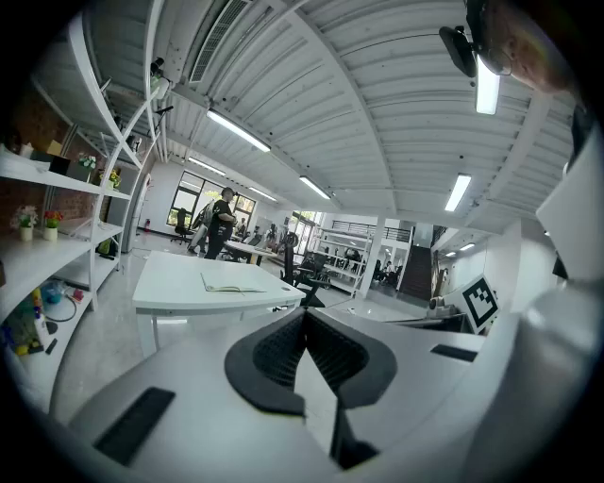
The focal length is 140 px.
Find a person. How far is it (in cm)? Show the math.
Position in the image: (221, 222)
Edges: (210, 221), (233, 226)
Size in the image = sqrt((233 - 210)**2 + (226 - 221)**2) = 24 px
True size ~ 37.7 cm
Distance = focal length * true size / size in the image = 140 * 37.7 / 24 = 219.9 cm
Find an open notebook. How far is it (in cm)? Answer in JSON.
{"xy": [231, 286], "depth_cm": 63.0}
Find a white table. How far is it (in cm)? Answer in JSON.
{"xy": [180, 291], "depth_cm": 40.4}
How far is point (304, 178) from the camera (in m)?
3.040
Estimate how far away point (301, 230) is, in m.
4.952
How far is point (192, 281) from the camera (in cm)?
51.6
